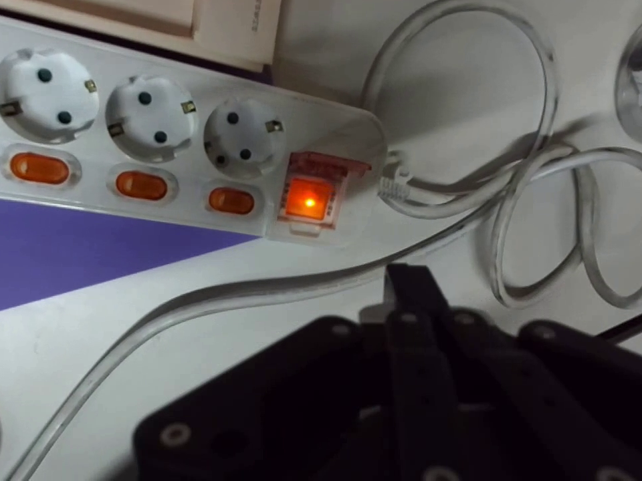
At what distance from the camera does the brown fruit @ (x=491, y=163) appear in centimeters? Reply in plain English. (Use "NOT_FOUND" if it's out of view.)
NOT_FOUND
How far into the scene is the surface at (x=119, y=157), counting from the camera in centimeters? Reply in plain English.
I'd say 21.9cm.
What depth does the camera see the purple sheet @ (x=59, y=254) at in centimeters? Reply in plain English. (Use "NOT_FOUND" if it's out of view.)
Around 26.0cm.
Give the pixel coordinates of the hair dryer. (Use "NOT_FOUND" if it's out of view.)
NOT_FOUND
